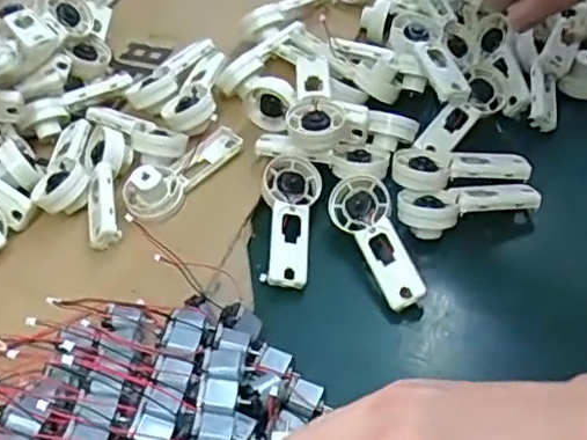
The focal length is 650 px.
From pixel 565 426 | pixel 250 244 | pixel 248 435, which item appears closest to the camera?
pixel 565 426

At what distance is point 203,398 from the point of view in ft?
1.029

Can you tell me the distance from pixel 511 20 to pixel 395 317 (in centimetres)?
19.4

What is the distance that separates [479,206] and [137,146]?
23.5 cm

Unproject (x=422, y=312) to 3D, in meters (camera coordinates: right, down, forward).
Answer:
(0.079, 0.057, 0.399)

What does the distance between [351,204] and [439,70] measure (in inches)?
4.91

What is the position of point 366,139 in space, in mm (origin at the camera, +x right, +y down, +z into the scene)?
(52, -57, 456)

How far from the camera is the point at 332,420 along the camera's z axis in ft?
0.837

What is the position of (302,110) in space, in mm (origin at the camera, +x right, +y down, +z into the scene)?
(6, -75, 444)

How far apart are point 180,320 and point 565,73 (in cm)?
34.0

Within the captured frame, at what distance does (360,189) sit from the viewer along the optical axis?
42.5 centimetres

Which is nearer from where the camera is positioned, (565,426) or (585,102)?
(565,426)

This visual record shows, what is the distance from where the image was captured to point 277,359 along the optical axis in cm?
36.9

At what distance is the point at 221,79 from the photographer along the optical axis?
0.493m

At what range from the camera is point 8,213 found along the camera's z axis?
0.434m

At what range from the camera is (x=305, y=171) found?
0.446m

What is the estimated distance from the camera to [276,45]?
0.506 metres

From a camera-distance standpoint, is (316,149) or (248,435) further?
(316,149)

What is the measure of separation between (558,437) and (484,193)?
22.2 cm

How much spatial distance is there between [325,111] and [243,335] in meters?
0.168

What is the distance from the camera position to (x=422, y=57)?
0.477m

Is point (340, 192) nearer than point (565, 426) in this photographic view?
No

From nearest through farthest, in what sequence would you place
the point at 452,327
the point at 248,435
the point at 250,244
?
the point at 248,435 → the point at 452,327 → the point at 250,244
